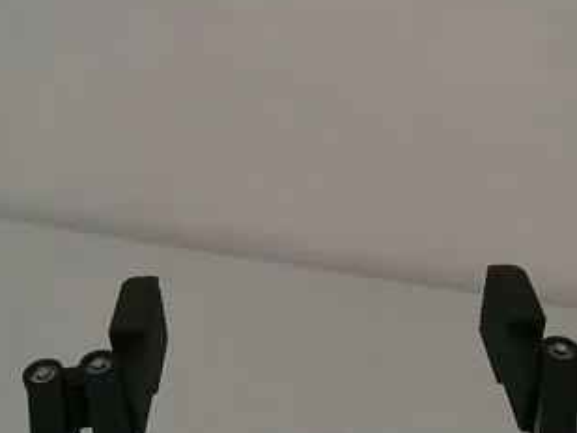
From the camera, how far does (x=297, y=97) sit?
40.3 cm

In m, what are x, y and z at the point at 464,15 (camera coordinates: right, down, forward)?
(0.086, -0.099, 0.360)

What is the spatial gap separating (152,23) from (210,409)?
21.0 centimetres

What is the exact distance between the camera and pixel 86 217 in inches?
18.16

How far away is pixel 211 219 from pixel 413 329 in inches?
5.92

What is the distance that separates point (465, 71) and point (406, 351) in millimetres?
145

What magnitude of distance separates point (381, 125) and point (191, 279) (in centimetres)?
13.2

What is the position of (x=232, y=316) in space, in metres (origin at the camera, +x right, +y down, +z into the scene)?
(-0.028, 0.049, 0.363)

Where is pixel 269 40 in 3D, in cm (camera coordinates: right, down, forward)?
(-1.0, -9.3, 38.9)

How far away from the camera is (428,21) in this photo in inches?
14.38

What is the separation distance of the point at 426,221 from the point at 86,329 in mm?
197

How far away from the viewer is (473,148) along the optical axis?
396mm

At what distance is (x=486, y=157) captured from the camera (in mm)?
396

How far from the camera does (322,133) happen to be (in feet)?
1.349

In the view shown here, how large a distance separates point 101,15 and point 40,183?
0.119 m

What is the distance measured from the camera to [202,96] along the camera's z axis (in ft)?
1.364

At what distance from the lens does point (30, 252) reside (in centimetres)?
40.3

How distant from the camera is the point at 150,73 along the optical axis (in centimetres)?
41.6
